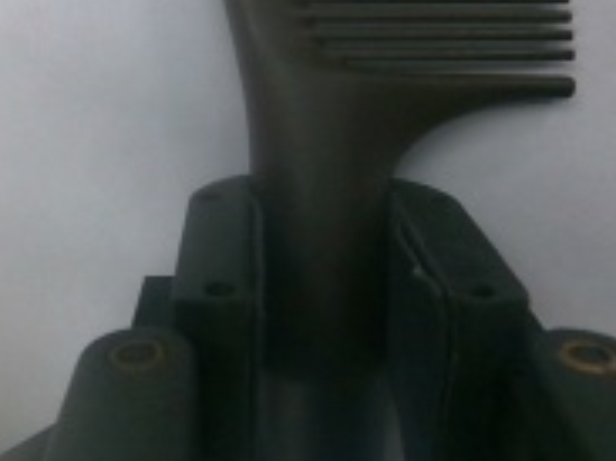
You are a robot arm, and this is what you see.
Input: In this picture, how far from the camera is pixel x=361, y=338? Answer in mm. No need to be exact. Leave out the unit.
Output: 85
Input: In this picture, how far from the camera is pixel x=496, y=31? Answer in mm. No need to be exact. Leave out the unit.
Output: 83
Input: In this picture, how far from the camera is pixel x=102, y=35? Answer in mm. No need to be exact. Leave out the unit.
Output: 109
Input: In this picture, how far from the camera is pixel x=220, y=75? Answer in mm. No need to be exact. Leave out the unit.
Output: 108
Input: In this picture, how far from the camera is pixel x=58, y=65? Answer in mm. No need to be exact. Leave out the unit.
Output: 110
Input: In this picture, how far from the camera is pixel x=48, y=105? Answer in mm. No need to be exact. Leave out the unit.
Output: 111
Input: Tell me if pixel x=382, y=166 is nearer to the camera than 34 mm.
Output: no
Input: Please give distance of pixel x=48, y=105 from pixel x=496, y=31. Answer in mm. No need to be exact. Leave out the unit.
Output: 68
